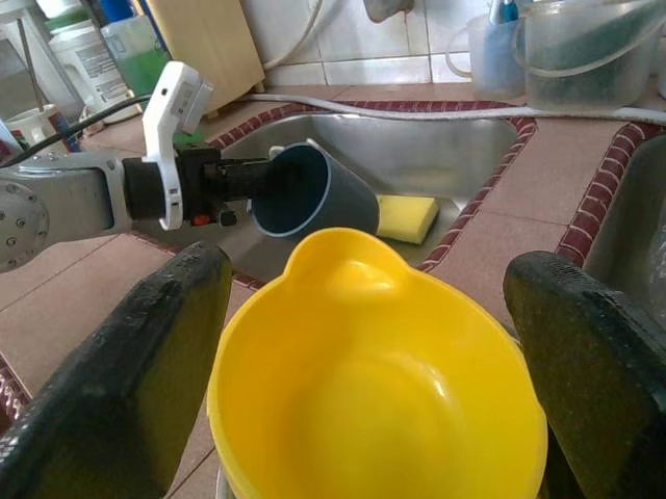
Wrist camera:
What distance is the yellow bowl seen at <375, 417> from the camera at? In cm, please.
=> 16.9 centimeters.
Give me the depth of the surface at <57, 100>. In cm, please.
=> 85.3 centimeters.
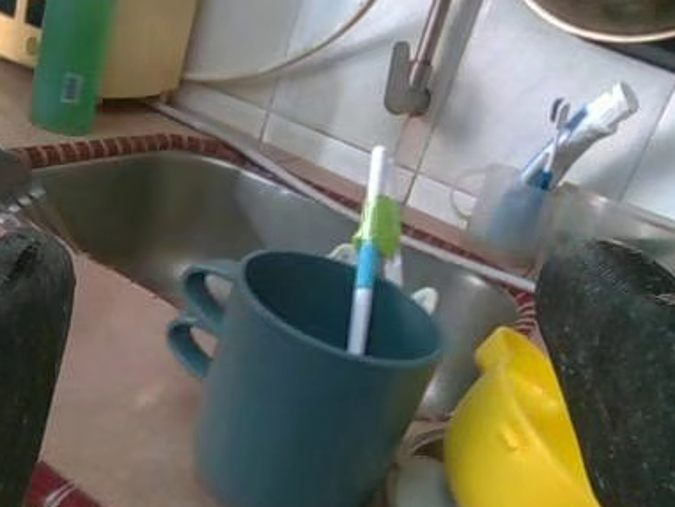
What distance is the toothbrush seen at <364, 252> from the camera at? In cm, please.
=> 29.9 centimeters.
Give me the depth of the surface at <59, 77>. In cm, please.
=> 61.4 centimeters.
